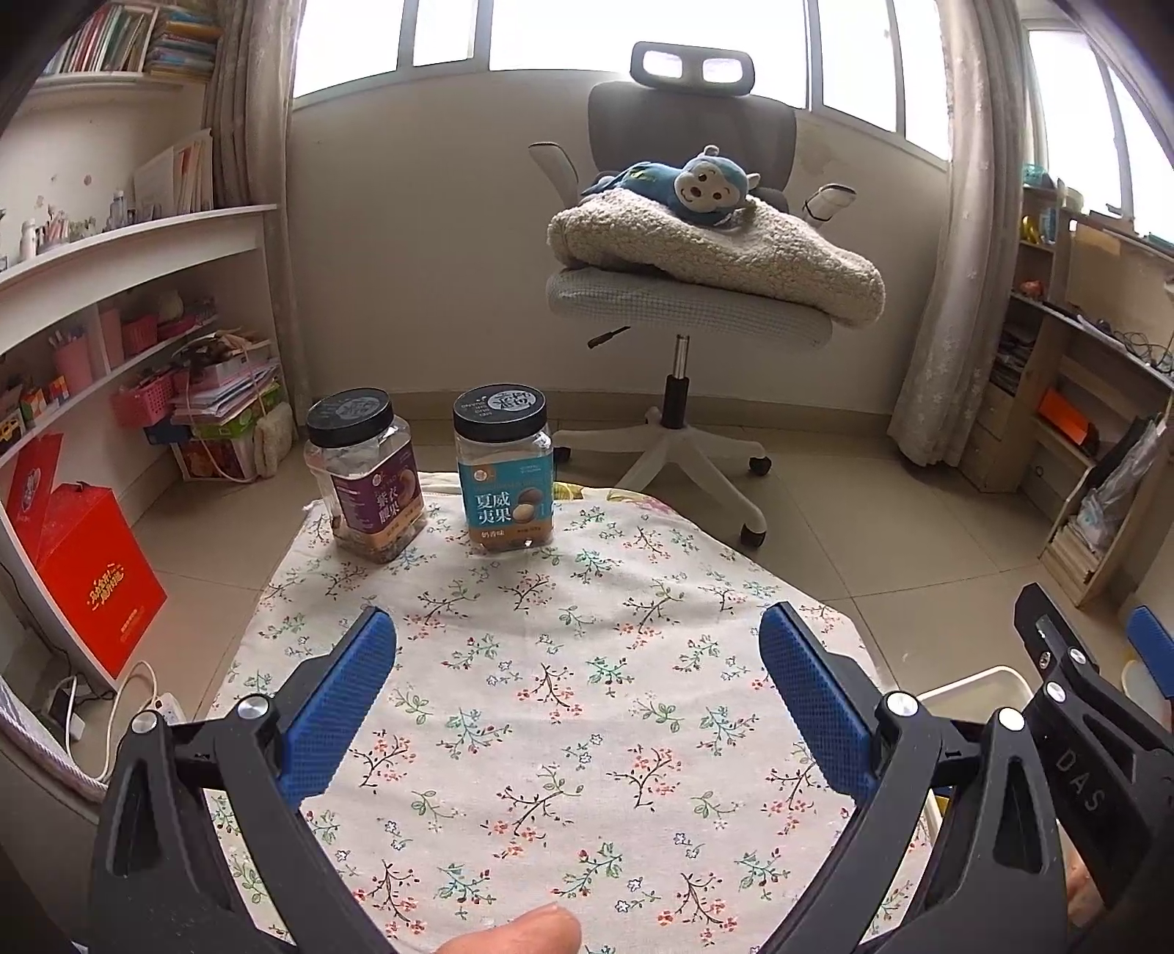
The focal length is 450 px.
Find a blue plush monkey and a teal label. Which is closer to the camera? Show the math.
Blue plush monkey: pixel (683, 184), depth ≈ 58.4 cm
Teal label: pixel (505, 472), depth ≈ 42.6 cm
Depths: 42.6 < 58.4
Answer: teal label
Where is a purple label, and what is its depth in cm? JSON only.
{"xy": [370, 483], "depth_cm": 40.6}
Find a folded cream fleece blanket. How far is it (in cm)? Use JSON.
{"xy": [720, 250], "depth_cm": 56.7}
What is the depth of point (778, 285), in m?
0.571
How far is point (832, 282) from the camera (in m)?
0.550
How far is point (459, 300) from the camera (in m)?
1.163
